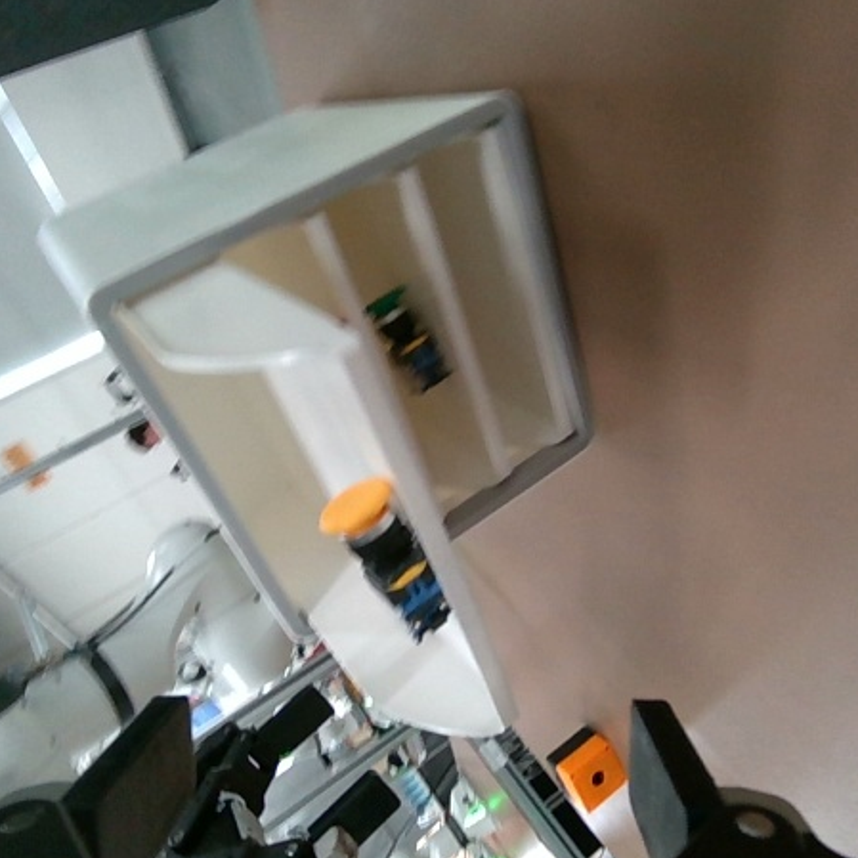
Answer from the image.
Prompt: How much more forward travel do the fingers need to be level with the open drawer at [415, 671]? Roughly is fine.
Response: 14 in.

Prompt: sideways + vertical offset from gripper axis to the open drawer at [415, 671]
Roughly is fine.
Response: 1 in to the left and 5 in down.

